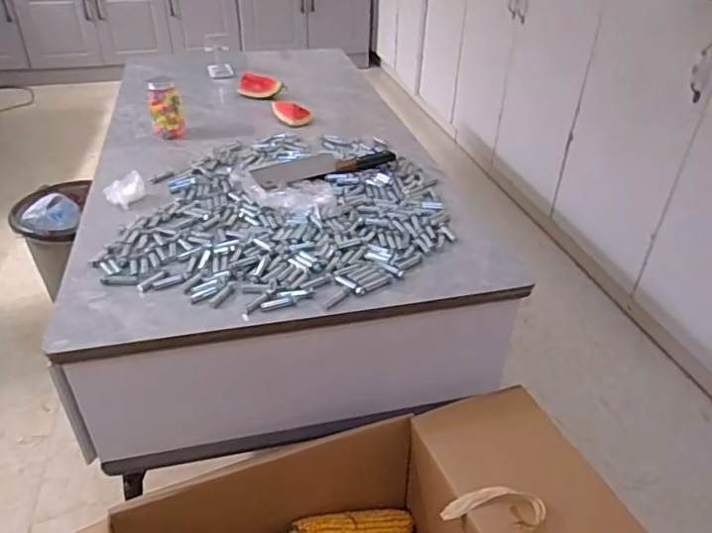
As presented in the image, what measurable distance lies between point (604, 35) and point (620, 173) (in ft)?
1.105

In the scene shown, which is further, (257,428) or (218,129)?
(218,129)

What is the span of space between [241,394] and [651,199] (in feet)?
3.379

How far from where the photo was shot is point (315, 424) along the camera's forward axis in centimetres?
106.4

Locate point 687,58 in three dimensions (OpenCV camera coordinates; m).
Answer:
(0.690, -0.432, 1.173)

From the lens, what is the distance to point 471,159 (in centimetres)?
237.8

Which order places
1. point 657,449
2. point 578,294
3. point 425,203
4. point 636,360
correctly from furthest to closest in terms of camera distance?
point 578,294
point 636,360
point 657,449
point 425,203

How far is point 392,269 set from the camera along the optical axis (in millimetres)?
866

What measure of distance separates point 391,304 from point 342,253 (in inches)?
5.24

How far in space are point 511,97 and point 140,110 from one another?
3.931ft

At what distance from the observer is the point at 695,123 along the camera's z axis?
1176 millimetres

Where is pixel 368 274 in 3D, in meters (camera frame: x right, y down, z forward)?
(0.019, 0.013, 0.851)

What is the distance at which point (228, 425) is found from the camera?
101.7 centimetres

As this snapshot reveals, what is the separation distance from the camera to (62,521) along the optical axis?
1.010 metres

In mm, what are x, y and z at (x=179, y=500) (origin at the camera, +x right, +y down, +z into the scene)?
(-294, 391, 941)

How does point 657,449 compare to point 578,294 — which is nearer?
point 657,449

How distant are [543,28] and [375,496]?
54.61 inches

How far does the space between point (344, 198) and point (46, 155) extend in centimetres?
201.8

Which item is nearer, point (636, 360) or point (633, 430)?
point (633, 430)

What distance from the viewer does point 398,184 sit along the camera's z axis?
3.607ft

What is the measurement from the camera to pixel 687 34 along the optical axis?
1.165m

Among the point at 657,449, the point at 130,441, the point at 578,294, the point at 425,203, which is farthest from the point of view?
the point at 578,294

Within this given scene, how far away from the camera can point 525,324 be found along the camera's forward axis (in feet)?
4.863
